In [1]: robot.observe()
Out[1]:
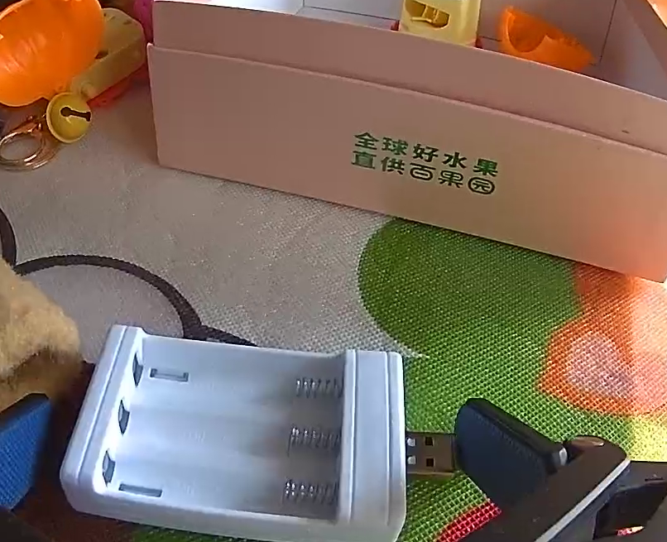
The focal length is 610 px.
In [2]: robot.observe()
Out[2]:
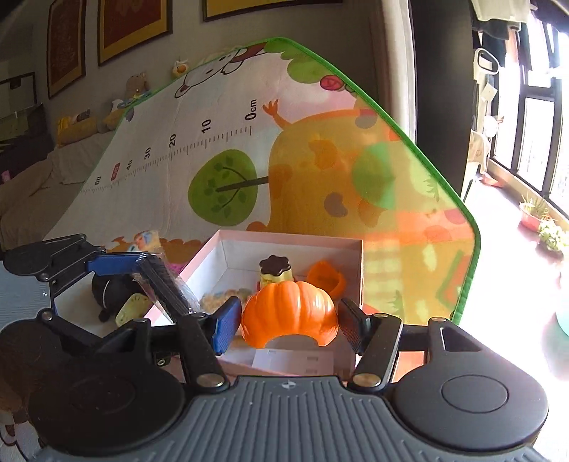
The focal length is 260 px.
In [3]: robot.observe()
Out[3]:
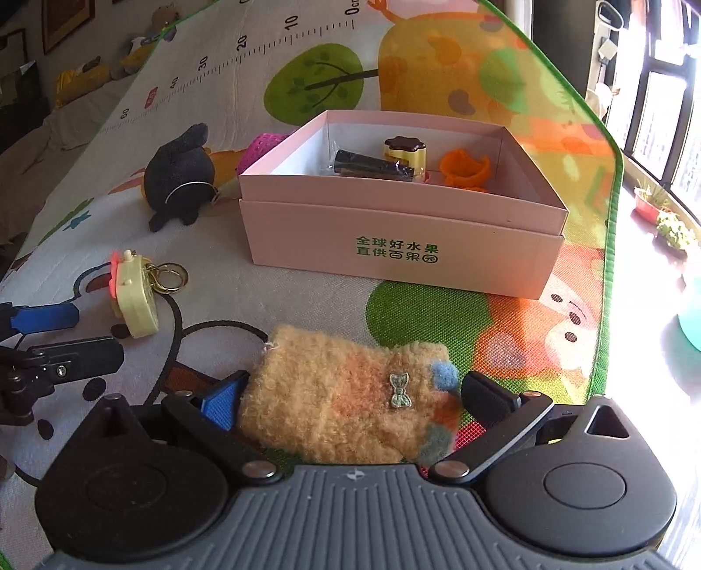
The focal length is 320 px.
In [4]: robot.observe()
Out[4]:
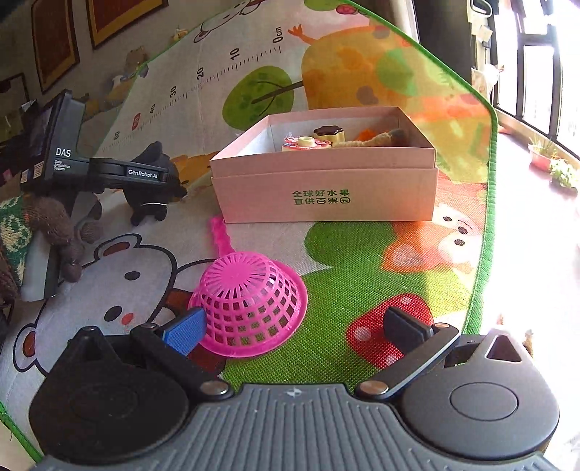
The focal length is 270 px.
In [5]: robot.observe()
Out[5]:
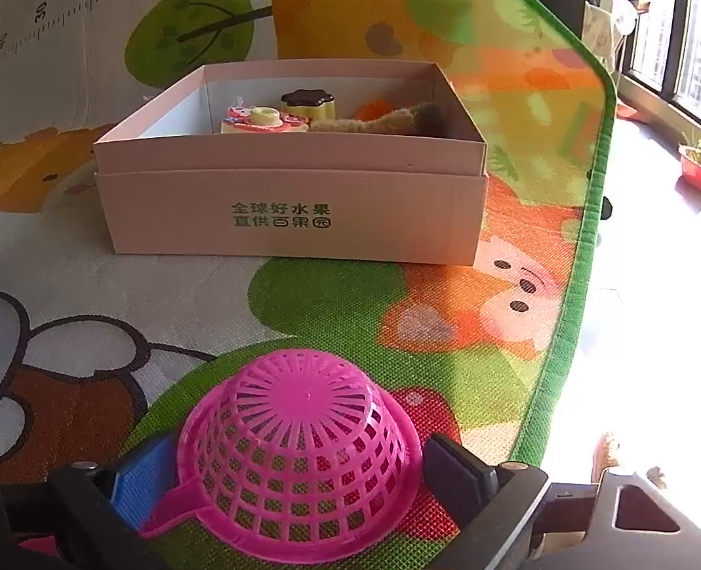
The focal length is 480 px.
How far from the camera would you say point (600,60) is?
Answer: Seen from the camera, point (600,60) lies at a depth of 119.9 cm.
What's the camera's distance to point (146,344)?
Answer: Point (146,344) appears at a camera distance of 20.1 cm.
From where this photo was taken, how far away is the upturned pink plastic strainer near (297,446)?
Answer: Seen from the camera, the upturned pink plastic strainer near (297,446) lies at a depth of 11.4 cm.
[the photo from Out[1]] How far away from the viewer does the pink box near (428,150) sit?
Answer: Seen from the camera, the pink box near (428,150) lies at a depth of 19.3 cm.
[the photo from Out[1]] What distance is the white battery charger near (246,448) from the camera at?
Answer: The z-distance from the camera to the white battery charger near (246,448) is 12.4 cm.
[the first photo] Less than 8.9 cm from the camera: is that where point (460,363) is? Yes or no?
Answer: no
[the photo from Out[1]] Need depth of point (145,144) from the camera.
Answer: From the lens, point (145,144) is about 23.8 cm away.
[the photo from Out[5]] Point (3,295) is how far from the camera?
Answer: Relative to the camera, point (3,295) sits at a depth of 22.7 cm.
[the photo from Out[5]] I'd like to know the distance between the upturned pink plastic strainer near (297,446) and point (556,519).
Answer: Measured point to point, the upturned pink plastic strainer near (297,446) and point (556,519) are 6.4 cm apart.
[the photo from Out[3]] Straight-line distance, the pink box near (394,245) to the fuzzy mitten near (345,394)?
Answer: The actual distance between the pink box near (394,245) and the fuzzy mitten near (345,394) is close to 9.3 cm.
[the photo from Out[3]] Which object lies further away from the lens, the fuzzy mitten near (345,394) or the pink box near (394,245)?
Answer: Looking at the fuzzy mitten near (345,394) and the pink box near (394,245), the one further back is the pink box.
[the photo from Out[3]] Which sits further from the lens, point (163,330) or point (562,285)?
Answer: Of point (562,285) and point (163,330), the one with the larger depth is point (562,285).
